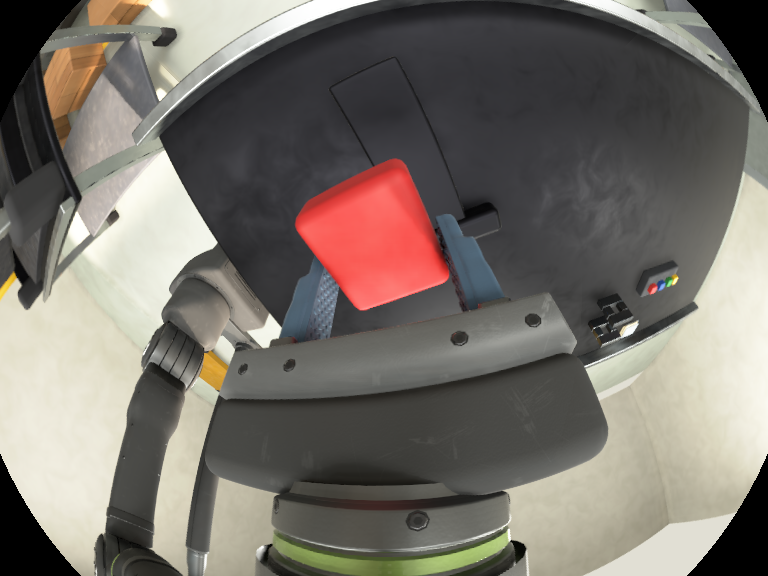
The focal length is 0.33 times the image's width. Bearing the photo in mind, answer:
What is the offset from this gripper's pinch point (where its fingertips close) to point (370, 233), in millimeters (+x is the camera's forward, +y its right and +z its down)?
(-37, -8, 2)

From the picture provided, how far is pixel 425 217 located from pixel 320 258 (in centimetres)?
5.6

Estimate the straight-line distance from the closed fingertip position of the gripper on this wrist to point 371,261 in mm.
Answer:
31

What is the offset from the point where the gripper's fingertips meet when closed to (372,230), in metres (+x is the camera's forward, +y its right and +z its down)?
(-0.038, -0.007, 0.001)

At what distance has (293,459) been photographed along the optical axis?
47mm

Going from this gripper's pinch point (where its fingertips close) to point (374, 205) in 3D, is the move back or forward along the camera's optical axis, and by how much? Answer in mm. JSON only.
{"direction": "back", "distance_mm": 46}

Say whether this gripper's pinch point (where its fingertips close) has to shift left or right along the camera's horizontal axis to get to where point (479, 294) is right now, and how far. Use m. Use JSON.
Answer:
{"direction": "right", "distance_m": 0.033}

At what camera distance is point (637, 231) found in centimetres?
35.9

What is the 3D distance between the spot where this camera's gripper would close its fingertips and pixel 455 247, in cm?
5.2

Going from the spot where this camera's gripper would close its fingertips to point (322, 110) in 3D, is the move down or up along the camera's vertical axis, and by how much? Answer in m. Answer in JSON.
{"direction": "up", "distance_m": 0.204}

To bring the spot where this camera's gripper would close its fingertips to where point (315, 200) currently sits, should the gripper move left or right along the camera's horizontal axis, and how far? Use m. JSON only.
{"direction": "left", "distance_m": 0.036}

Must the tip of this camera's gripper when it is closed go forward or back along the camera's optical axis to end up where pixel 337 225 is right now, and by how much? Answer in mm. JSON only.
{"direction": "back", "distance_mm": 40}

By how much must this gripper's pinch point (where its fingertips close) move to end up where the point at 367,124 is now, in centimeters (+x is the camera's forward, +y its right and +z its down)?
(10.5, -2.1, -16.8)

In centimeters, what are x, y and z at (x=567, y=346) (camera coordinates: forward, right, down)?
(4.9, 4.5, 1.4)

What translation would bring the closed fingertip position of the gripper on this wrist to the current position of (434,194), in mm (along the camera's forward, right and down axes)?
(167, 67, -98)

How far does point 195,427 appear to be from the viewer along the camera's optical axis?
9.524 feet

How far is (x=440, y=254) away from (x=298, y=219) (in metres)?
0.07

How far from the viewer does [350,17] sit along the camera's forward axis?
6.73 inches

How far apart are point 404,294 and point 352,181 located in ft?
0.22

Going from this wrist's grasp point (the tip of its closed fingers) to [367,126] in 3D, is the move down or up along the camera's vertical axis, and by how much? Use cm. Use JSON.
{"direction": "up", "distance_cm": 16.6}
